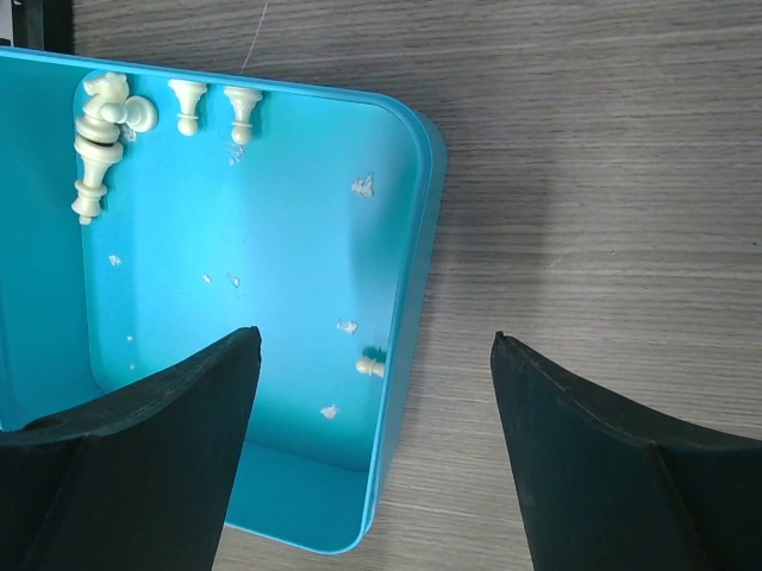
### Looking at a transparency of this image from the side where it reads correctly, is the small pawn located at (136, 112) to the left or right?
left

### Should the operator aim the camera further right or left to frame the blue tray located at (218, 237) in the middle?
left

### Swinging the camera right or left would put the small pawn located at (136, 112) closer to the centre of view. Which is it?
left

